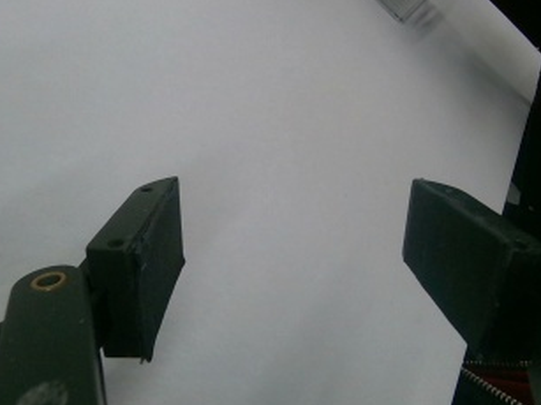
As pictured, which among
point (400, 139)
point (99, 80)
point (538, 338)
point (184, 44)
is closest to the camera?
point (538, 338)

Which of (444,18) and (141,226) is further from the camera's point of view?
(444,18)

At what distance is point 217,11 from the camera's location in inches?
9.08

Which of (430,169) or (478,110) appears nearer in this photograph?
(430,169)

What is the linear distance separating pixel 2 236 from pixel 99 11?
0.124 meters

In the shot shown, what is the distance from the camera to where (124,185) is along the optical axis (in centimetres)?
15.6

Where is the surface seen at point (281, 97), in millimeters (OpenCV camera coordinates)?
(6, -62, 225)

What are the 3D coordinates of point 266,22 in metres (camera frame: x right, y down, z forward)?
(-0.003, -0.118, 0.250)

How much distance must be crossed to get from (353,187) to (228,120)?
3.20 inches

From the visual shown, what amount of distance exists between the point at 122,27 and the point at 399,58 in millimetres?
219

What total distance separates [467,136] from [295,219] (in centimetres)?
20.1

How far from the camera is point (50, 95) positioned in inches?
6.17

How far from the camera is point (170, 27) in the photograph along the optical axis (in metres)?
0.206

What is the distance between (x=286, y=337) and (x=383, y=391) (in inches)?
2.13

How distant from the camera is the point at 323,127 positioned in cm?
23.2

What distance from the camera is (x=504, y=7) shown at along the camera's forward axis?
0.481 meters

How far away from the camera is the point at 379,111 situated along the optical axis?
26.8cm

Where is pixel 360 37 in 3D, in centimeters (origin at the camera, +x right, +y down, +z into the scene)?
(6.9, -12.8, 29.8)

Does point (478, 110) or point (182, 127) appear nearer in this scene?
point (182, 127)

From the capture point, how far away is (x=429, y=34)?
0.359 metres

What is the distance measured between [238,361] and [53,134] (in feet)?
0.385

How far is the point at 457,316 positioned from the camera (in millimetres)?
87

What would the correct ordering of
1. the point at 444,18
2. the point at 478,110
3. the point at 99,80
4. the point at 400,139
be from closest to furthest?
1. the point at 99,80
2. the point at 400,139
3. the point at 478,110
4. the point at 444,18
